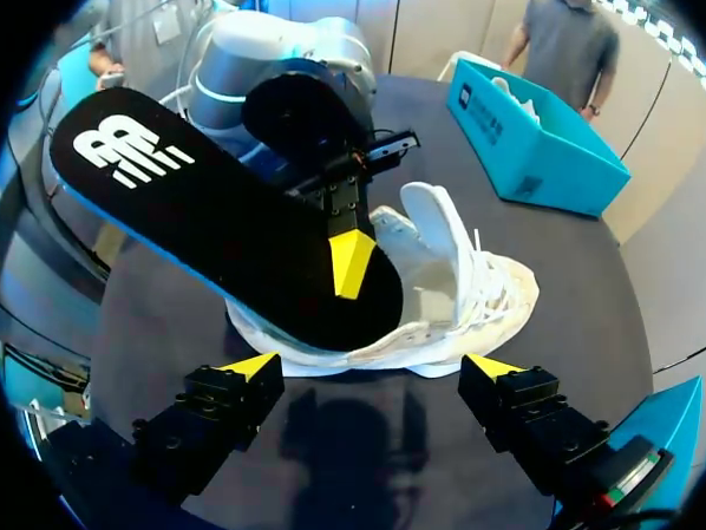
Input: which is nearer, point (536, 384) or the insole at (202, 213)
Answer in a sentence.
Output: Between point (536, 384) and the insole at (202, 213), the one closer to the camera is point (536, 384).
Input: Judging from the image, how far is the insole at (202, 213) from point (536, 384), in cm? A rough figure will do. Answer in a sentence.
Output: Measured point to point, the insole at (202, 213) and point (536, 384) are 14 centimetres apart.
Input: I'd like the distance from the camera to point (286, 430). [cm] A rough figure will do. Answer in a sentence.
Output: Point (286, 430) is at a depth of 19 centimetres.
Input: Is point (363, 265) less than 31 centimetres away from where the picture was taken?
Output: yes
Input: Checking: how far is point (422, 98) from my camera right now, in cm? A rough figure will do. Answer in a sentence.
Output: Point (422, 98) appears at a camera distance of 52 centimetres.
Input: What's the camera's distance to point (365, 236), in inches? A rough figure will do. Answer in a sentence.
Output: The camera sees point (365, 236) at a depth of 6 inches.
